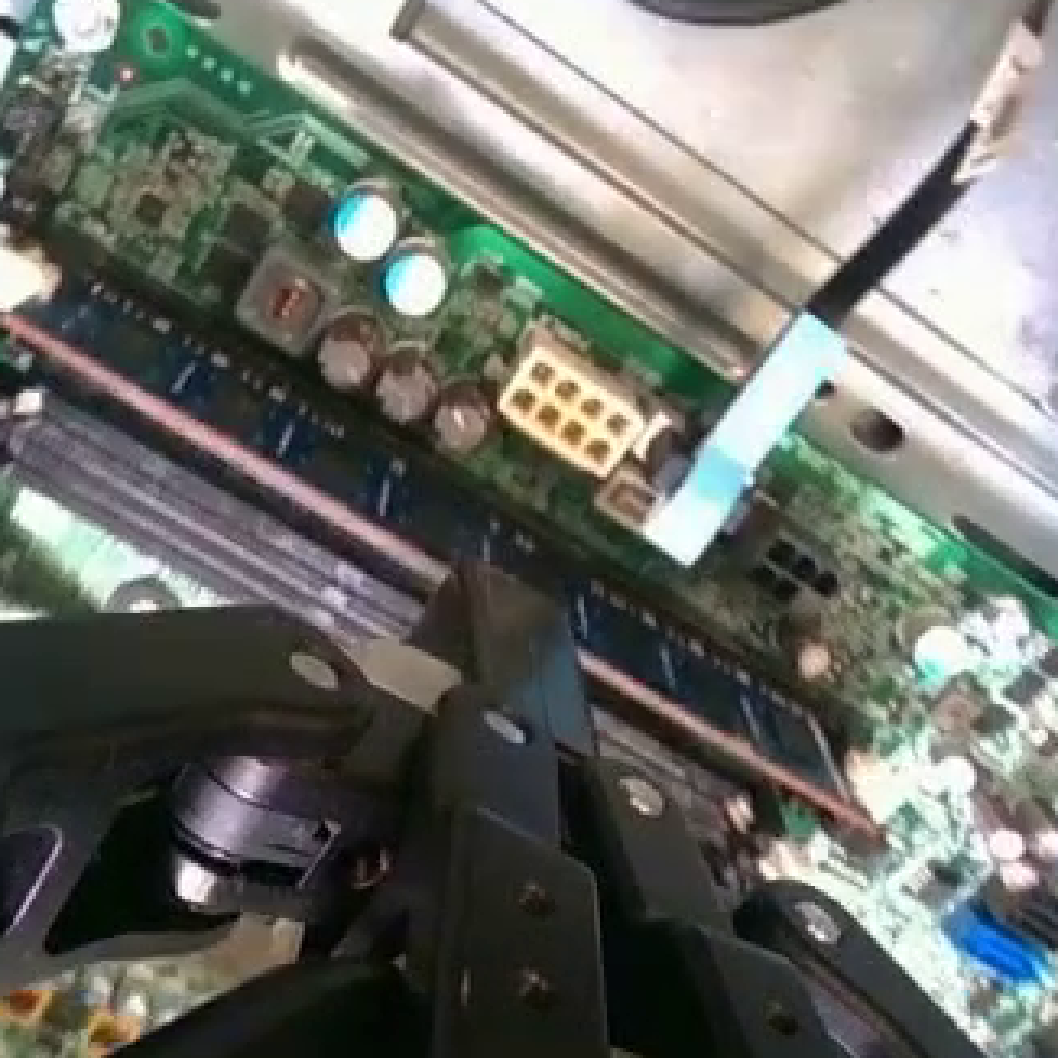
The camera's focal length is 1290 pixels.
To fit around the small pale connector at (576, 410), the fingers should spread 1.3 cm.
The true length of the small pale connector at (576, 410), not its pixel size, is 2.0 cm.
